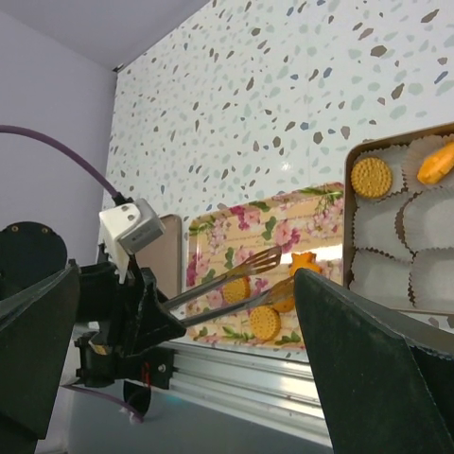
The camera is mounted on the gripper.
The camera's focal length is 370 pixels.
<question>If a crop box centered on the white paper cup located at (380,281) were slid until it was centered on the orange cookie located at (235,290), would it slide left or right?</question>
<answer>left</answer>
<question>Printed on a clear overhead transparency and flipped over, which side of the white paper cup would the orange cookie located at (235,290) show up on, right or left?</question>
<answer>right</answer>
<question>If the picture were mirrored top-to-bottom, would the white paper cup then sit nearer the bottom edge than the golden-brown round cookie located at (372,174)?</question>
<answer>no</answer>
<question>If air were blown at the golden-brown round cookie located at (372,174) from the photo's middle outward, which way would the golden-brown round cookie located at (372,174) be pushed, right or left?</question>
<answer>right</answer>
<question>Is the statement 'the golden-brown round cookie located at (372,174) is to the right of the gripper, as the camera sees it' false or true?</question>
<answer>true</answer>
